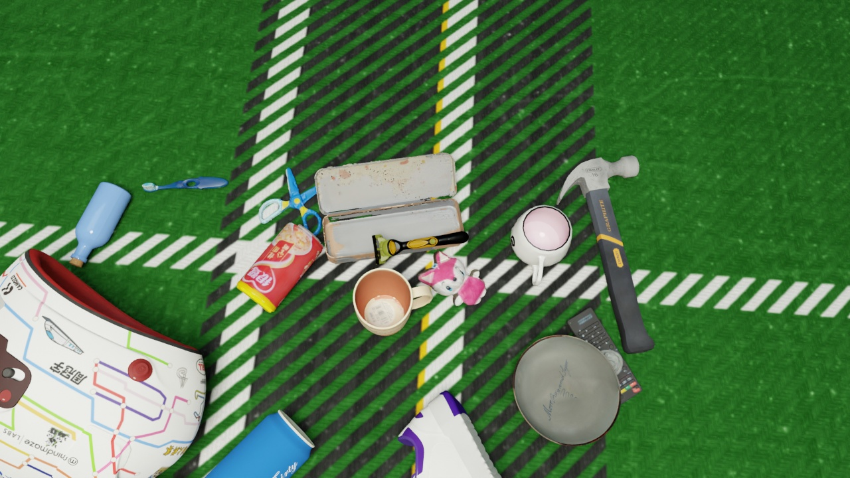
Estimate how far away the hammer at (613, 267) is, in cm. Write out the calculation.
Edges: (610, 162), (625, 352)
True span across the view ≈ 29.5 cm
Span in pixels = sqrt((625 - 610)^2 + (352 - 162)^2) = 191 px
Focal length ≈ 610 px
Depth = focal length * true span / span in pixels = 610 * 29.5 / 191 = 94.2 cm
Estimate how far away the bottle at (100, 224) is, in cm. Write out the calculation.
Edges: (118, 186), (75, 265)
True span across the view ≈ 13.7 cm
Span in pixels = sqrt((118 - 75)^2 + (265 - 186)^2) = 90 px
Depth = focal length * true span / span in pixels = 610 * 13.7 / 90 = 92.9 cm
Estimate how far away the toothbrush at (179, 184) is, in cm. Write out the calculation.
Edges: (141, 186), (228, 182)
True span across the view ≈ 13.6 cm
Span in pixels = sqrt((228 - 141)^2 + (186 - 182)^2) = 87 px
Depth = focal length * true span / span in pixels = 610 * 13.6 / 87 = 95.4 cm
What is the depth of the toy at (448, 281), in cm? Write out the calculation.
Edges: (433, 259), (485, 293)
True span across the view ≈ 9.3 cm
Span in pixels = sqrt((485 - 433)^2 + (293 - 259)^2) = 62 px
Depth = focal length * true span / span in pixels = 610 * 9.3 / 62 = 91.5 cm
